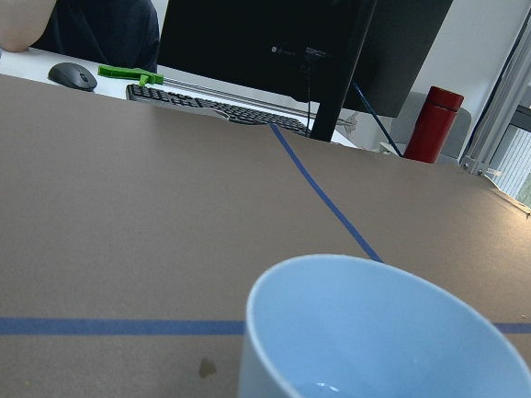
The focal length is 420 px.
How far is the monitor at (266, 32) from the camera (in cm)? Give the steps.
Real span ≈ 29.2 cm
Endpoints: (169, 0), (356, 62)
Span in the image = sqrt((356 - 169)^2 + (62 - 0)^2) = 197 px
Depth = focal length * real span / span in the image = 420 * 29.2 / 197 = 62.3 cm
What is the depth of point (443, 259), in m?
0.381
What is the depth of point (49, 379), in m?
0.166
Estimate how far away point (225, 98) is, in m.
1.186
